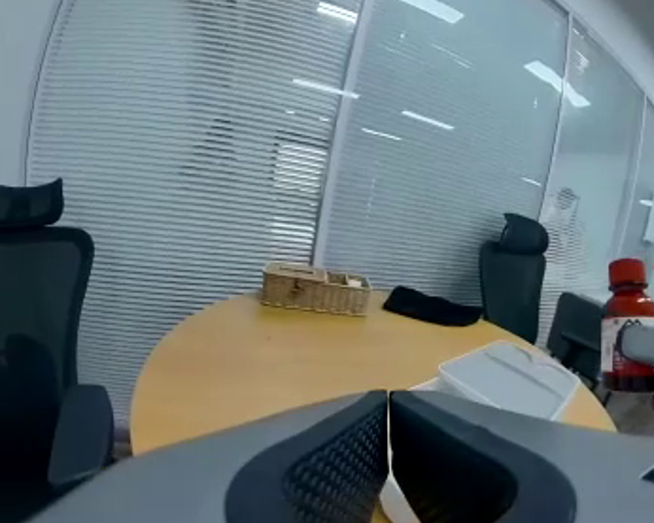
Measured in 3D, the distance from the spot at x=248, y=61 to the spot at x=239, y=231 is 537 millimetres.
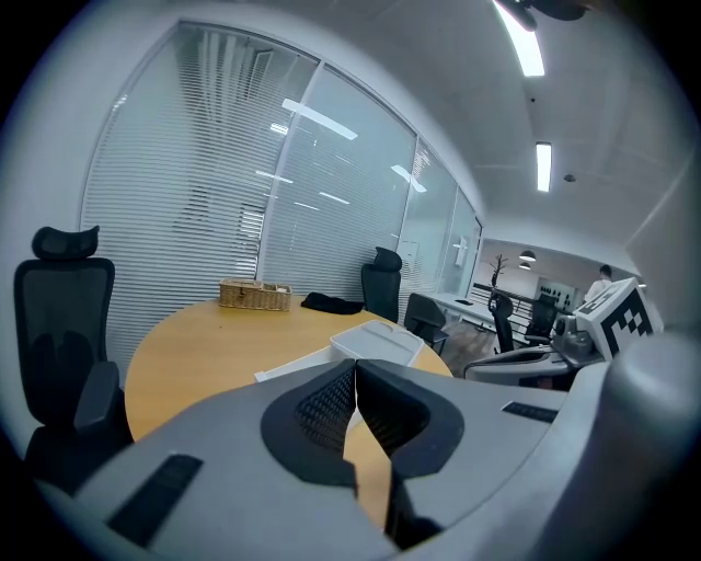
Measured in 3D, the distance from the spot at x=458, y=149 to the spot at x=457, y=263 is 1720 millimetres.
